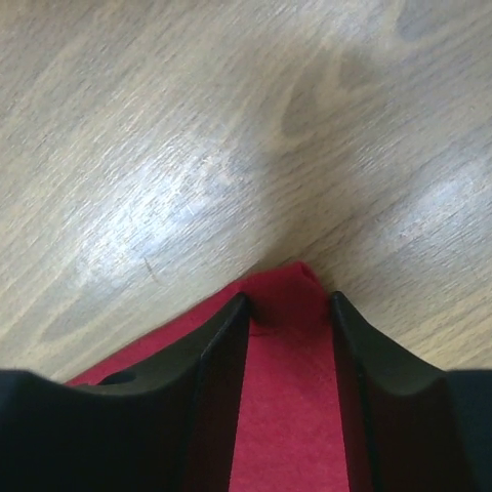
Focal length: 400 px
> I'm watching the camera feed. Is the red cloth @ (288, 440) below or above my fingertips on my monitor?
below
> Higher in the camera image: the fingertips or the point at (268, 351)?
the fingertips
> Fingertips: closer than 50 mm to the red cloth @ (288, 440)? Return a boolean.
false
